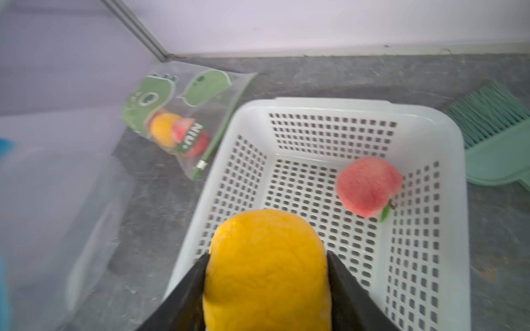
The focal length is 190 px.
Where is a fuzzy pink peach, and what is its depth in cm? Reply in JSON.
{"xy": [368, 186], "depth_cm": 21.9}
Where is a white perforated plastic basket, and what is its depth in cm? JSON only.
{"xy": [429, 120], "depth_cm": 18.9}
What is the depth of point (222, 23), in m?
0.461
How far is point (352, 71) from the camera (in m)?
0.365
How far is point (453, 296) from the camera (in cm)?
13.6
